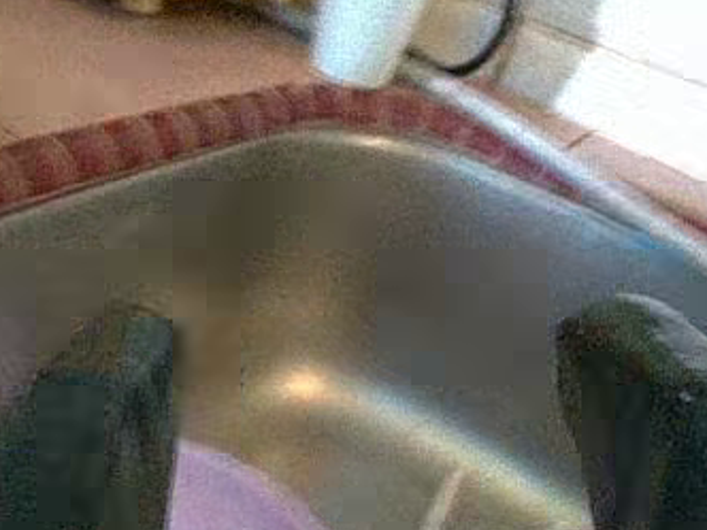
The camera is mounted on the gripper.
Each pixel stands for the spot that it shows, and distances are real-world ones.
Distance between the spot at pixel (684, 379) and the spot at pixel (337, 443) please
A rough figure will do. Tell me briefly.
Answer: It's about 32 cm.
distance the spot at pixel (162, 145) and the spot at pixel (522, 62)
A rough figure will do. Tell me briefly.
Answer: It comes to 22 cm.
How far does the camera sit from the spot at pixel (337, 443)? A rough figure will do. Tell me briefly.
Answer: About 38 cm.
Give me the range from the camera to the spot at pixel (673, 26). A rough figure will do. Tell me briefly.
Answer: I'd say 40 cm.
Can you tell how far the spot at pixel (162, 145) is from the camera? A rough figure will do. Tell me briefly.
Answer: Looks like 29 cm.
The spot at pixel (684, 379) nearer to the lens than the spot at pixel (522, 62)? Answer yes or no.
Answer: yes
